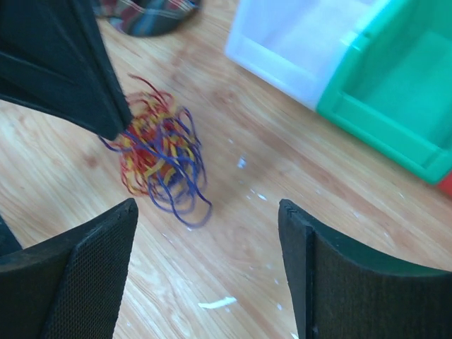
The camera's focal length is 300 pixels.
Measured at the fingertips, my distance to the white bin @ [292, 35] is 29.4 centimeters.
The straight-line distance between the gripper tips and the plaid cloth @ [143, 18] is 34.3 centimeters.
